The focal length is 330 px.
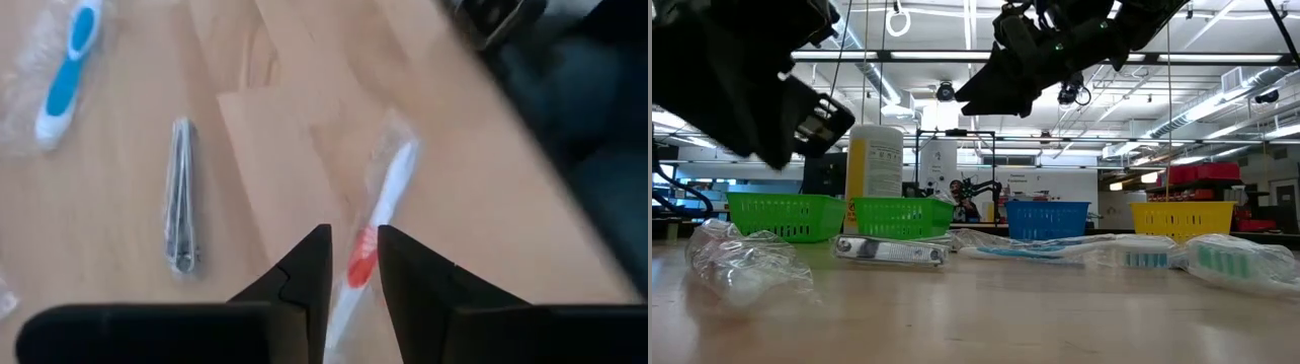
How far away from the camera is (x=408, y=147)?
0.20 meters

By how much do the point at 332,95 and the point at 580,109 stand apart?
6.95 inches

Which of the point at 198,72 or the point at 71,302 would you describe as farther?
the point at 198,72

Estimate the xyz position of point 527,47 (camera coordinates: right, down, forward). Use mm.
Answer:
(138, -95, 224)

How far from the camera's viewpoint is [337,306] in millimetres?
154

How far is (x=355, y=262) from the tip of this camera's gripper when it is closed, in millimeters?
55

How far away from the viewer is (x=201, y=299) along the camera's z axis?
15.0 centimetres

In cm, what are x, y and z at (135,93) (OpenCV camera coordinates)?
(-10.9, -5.2, 18.5)

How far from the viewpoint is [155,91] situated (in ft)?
0.62

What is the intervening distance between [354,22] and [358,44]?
0.074 feet

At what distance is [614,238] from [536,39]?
141 millimetres

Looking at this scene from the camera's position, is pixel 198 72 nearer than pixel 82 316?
No

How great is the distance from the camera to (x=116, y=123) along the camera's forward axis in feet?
0.57

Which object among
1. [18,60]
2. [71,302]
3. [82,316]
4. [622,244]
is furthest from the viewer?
[622,244]

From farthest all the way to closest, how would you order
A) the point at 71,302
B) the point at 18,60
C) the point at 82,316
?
the point at 18,60 > the point at 71,302 > the point at 82,316

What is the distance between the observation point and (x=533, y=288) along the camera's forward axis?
0.18 m

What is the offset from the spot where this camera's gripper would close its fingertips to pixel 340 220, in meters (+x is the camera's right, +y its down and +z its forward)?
(-0.002, 0.000, 0.069)

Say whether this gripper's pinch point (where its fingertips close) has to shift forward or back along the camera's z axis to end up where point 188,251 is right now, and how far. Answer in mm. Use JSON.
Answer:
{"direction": "forward", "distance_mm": 35}

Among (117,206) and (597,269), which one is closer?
(117,206)

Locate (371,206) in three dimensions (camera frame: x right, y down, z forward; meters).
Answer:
(0.025, 0.012, 0.185)

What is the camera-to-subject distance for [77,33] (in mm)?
179

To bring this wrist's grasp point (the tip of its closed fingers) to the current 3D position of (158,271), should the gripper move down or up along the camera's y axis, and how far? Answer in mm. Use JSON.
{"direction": "down", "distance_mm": 21}

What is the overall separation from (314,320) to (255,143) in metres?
0.14

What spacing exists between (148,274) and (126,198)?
0.04 meters

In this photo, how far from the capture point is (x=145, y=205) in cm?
16.2

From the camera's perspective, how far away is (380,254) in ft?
0.32

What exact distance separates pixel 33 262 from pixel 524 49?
306 millimetres
